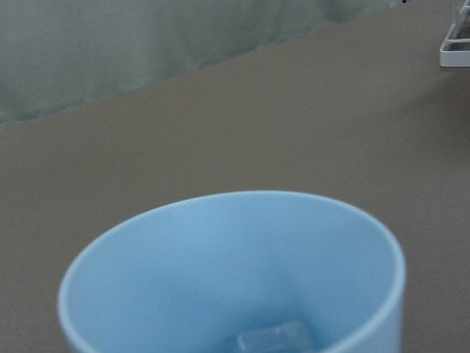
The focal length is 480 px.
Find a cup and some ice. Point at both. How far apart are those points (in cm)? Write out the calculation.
Cup: pixel (239, 288), depth ≈ 18.0 cm
Ice: pixel (285, 343), depth ≈ 17.5 cm
Offset in the image plane ≈ 2.4 cm
Depth offset = 18.0 - 17.5 = 0.5 cm
Straight-line distance = sqrt(offset in the image plane^2 + depth offset^2) = sqrt(2.4^2 + 0.5^2) = 2.5 cm
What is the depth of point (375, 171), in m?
0.32
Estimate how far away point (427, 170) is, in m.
0.30
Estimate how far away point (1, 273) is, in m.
0.34
